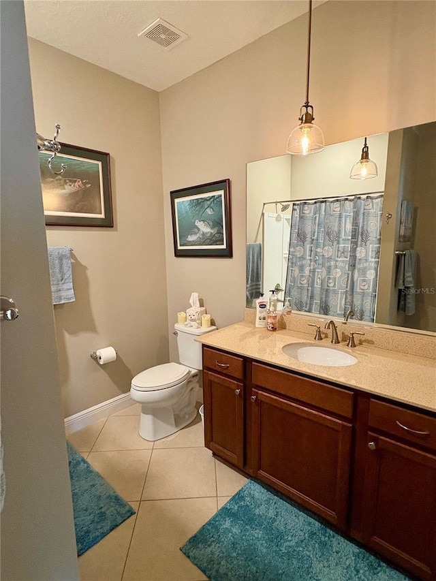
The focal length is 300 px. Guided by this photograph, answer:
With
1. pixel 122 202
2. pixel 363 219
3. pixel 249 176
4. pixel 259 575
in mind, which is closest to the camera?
pixel 259 575

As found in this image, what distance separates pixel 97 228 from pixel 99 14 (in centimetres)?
128

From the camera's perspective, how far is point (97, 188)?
227 centimetres

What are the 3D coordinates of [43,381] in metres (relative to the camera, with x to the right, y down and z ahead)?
(-0.53, 0.28, 0.90)

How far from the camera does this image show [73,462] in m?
1.95

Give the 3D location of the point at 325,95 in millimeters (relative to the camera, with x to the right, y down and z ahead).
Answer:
(621, -1124, 1706)

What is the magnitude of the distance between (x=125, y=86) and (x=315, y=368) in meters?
2.50

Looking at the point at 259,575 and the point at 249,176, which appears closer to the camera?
the point at 259,575

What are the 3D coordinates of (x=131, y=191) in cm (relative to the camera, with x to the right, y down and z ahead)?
(-73, -83, 250)

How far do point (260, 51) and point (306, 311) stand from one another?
5.64 feet

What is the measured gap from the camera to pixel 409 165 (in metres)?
1.47

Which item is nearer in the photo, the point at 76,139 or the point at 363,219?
the point at 363,219

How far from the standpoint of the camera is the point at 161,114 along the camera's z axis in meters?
2.59

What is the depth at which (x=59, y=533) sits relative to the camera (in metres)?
1.01

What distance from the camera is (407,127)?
146 cm

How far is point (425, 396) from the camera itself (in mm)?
1122

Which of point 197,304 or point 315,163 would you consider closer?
point 315,163

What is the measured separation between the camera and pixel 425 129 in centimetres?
141

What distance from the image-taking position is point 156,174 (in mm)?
2645

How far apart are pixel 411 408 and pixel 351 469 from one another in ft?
1.38

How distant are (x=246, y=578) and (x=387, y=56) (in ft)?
8.29

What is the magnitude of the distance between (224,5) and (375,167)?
48.2 inches

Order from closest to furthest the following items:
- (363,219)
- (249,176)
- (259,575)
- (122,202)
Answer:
(259,575), (363,219), (249,176), (122,202)
